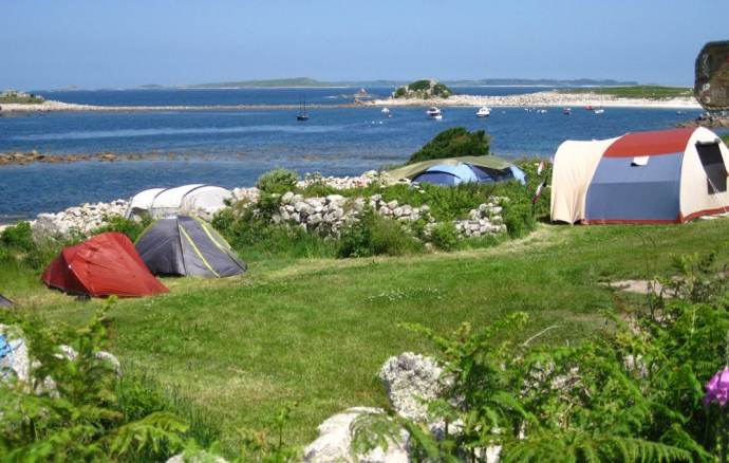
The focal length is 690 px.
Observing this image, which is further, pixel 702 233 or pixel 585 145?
pixel 585 145

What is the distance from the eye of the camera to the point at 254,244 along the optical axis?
54.7ft

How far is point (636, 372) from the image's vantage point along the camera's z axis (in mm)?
3902

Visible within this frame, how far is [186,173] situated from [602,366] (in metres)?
40.6

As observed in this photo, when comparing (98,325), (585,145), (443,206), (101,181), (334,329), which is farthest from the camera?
(101,181)

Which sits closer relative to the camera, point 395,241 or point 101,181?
point 395,241

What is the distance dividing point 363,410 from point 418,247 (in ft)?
36.1

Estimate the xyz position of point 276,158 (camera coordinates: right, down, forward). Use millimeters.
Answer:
(-6426, -5348, 50312)

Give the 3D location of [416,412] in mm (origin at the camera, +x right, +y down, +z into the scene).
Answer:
(347, 1202, 4582)

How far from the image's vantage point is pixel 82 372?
3.24 meters

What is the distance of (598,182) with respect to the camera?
17.8 metres

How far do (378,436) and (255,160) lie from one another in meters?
47.4

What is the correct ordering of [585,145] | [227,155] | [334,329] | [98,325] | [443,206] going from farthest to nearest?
[227,155] > [585,145] > [443,206] > [334,329] > [98,325]

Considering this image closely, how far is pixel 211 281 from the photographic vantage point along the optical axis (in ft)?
46.0

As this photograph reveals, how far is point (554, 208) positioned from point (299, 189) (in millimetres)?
6723

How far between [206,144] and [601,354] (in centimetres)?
5951

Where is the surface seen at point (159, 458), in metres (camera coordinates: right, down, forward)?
(-1.30, 1.44, 4.38)

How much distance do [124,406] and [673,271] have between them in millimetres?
7269

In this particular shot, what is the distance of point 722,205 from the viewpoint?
56.2ft

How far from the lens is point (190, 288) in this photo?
13.6m

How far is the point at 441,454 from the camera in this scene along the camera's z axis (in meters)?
3.31

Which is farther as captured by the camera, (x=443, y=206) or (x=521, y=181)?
(x=521, y=181)

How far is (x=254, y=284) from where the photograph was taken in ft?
41.8
